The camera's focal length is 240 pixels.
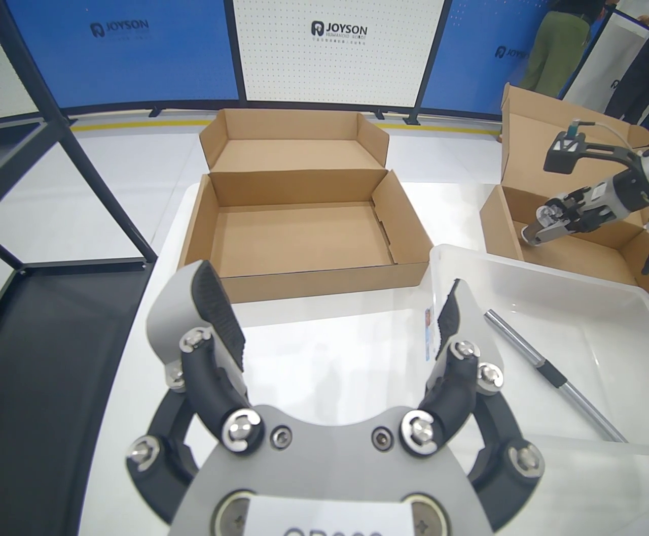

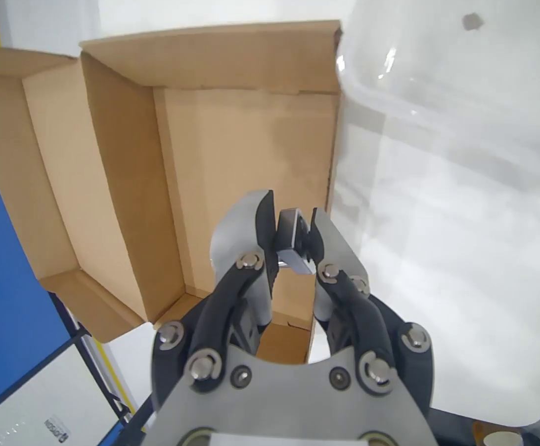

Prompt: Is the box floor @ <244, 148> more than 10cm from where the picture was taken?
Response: yes

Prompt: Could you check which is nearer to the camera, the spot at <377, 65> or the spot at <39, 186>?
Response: the spot at <377, 65>

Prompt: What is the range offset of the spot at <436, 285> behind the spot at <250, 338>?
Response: 14.6cm

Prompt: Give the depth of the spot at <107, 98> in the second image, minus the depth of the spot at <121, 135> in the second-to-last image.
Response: -139.3cm

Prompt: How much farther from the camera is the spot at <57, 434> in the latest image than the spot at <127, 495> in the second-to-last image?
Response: 174.7cm

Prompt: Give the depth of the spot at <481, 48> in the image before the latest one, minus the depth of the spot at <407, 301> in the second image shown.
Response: 137.7cm

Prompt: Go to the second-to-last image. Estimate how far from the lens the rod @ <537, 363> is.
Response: 30.2cm

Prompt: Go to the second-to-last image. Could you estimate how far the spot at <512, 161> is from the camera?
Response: 45.0cm

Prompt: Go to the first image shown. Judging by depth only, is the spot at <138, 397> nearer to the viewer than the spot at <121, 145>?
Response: yes

